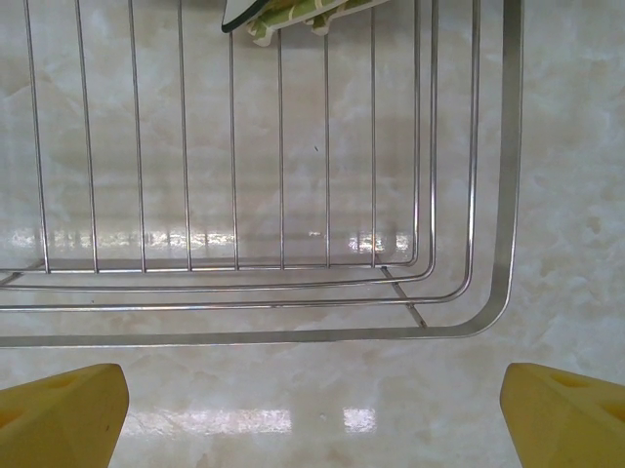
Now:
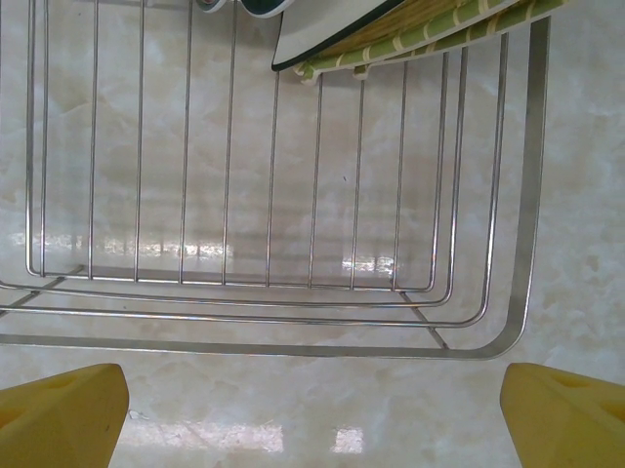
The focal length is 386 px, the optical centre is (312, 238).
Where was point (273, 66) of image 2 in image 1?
[224, 27]
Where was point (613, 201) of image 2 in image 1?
[614, 155]
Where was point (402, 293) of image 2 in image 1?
[383, 269]
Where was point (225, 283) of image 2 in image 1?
[192, 269]
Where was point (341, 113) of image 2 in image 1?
[307, 77]
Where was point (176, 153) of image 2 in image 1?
[132, 133]
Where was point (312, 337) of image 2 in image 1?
[292, 321]
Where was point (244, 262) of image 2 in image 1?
[215, 246]
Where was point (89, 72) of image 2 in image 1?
[29, 50]
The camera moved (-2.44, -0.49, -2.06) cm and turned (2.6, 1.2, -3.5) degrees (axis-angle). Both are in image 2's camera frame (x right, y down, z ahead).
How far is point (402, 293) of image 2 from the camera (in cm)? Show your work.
In image 1: (383, 269)
Lens distortion: small
With the camera's turn undone = (383, 269) rotated by (-2.6, -1.2, 3.5) degrees = (372, 291)
Shift in x = 372 − 402 = -30 px
Pixels from centre = 372 − 312 = 60 px
Depth = (focal length × move right − pixels from centre × move ahead) / shift = (386 × (-2.44) − 60 × (-2.06)) / (-30) = (-941.84 − (-123.6)) / (-30) = -818.24 / (-30) = 27.3 cm
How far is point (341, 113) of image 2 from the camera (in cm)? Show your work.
In image 1: (307, 77)
Lens distortion: small
With the camera's turn undone = (307, 77) rotated by (-2.6, -1.2, 3.5) degrees = (308, 97)
Shift in x = 308 − 341 = -33 px
Pixels from centre = 308 − 312 = -4 px
Depth = (focal length × move right − pixels from centre × move ahead) / shift = (386 × (-2.44) − (-4) × (-2.06)) / (-33) = (-941.84 − 8.24) / (-33) = -950.08 / (-33) = 28.8 cm
